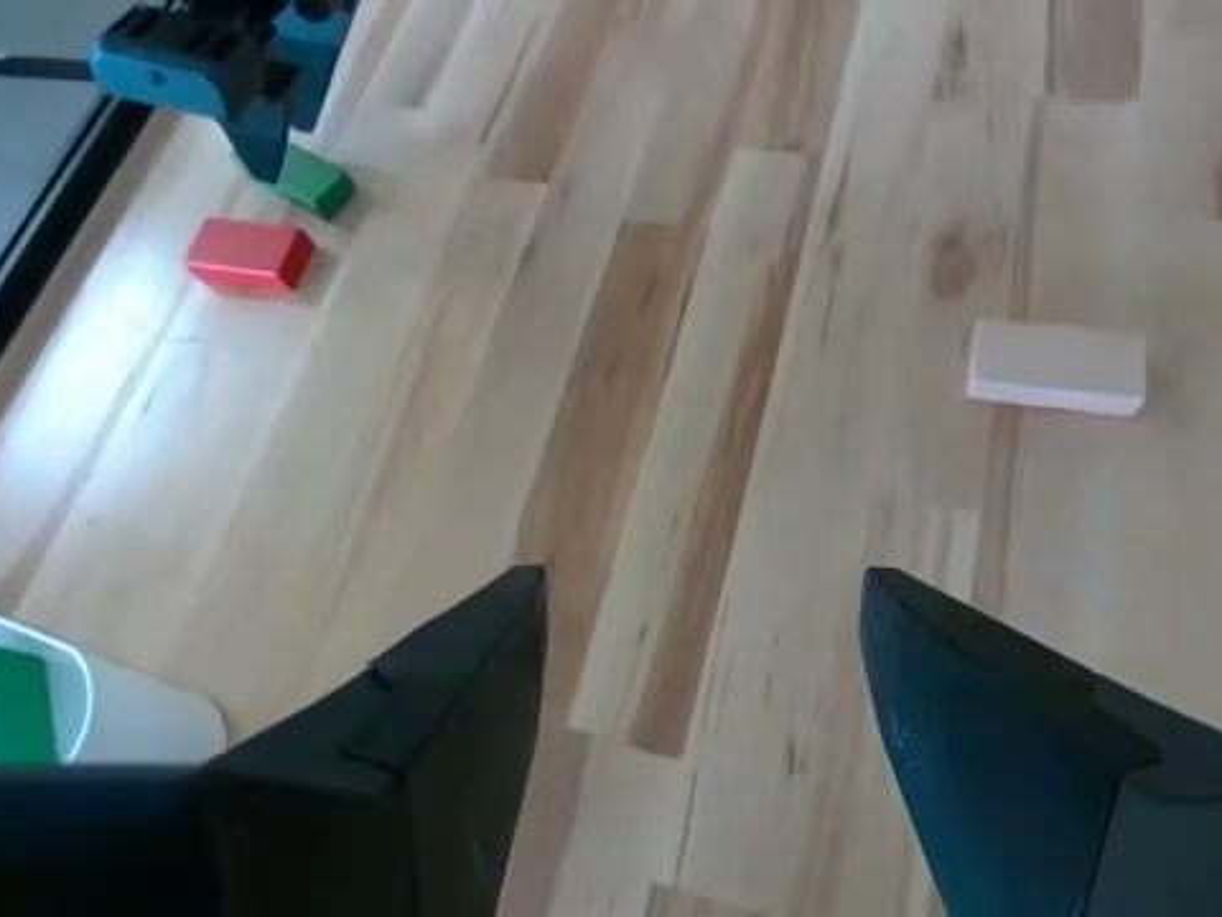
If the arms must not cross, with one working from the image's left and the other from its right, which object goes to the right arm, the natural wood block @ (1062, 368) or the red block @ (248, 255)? The natural wood block.
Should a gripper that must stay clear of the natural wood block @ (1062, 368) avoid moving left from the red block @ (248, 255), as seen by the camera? No.
